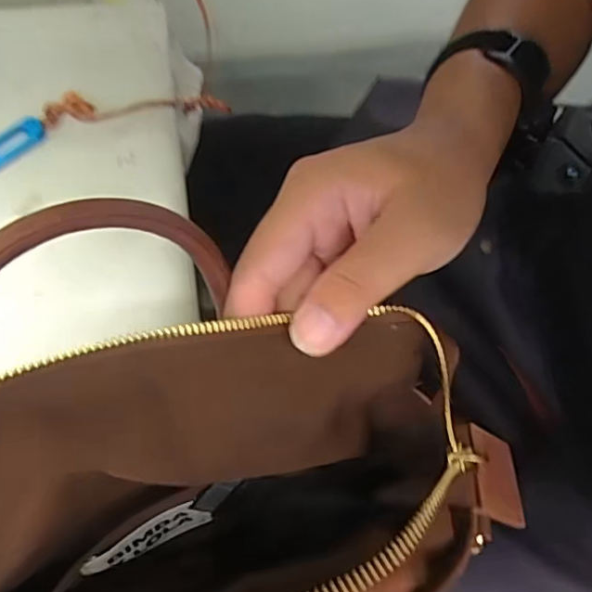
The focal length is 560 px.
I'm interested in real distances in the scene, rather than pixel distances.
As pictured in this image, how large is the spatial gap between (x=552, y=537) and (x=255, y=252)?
0.33 meters

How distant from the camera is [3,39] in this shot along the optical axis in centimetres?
40.0

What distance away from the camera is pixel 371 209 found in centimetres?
22.4

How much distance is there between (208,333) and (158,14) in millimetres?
361

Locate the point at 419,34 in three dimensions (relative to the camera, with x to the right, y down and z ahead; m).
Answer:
(0.166, -0.352, 0.750)

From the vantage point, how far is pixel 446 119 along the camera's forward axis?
25.7cm

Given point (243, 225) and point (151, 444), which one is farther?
point (243, 225)

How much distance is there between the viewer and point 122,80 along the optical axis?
1.417 feet

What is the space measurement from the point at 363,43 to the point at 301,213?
0.62m

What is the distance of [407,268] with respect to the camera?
0.21 metres

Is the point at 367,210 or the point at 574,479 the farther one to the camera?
the point at 574,479

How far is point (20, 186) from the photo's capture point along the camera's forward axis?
14.75 inches

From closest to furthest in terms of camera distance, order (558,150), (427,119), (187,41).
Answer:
(427,119)
(558,150)
(187,41)

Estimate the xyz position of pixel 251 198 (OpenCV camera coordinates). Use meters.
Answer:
(-0.046, -0.102, 0.576)

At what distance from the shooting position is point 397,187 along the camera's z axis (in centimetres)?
22.0

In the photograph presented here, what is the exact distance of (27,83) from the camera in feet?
1.33

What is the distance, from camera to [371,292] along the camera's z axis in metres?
0.21

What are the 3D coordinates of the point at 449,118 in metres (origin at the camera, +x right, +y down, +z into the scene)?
(0.070, -0.082, 0.257)

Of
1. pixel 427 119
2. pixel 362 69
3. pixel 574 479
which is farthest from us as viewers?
pixel 362 69

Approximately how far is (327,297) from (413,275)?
35 mm

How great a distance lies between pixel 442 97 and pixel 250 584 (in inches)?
9.24

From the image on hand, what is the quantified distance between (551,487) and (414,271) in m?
0.26
